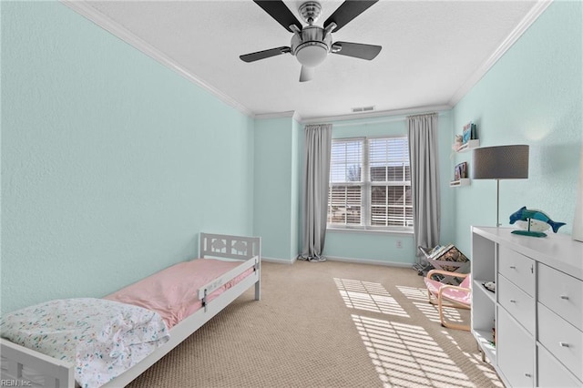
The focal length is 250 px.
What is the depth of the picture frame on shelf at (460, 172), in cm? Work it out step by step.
Edges: (460, 162), (460, 179)
True size ≈ 21.5 cm
Apparent size = 179 - 162 = 17 px
Distance from the camera = focal length · true size / apparent size = 250 · 21.5 / 17 = 316.2 cm
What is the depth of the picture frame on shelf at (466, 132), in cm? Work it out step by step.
Edges: (467, 123), (466, 143)
True size ≈ 24.2 cm
Apparent size = √((467 - 466)² + (143 - 123)²) = 20 px
Distance from the camera = focal length · true size / apparent size = 250 · 24.2 / 20 = 302.5 cm
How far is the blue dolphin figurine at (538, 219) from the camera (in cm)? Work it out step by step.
Edges: (512, 213), (561, 227)
True size ≈ 29.8 cm
Apparent size = √((561 - 512)² + (227 - 213)²) = 51 px
Distance from the camera = focal length · true size / apparent size = 250 · 29.8 / 51 = 146.1 cm
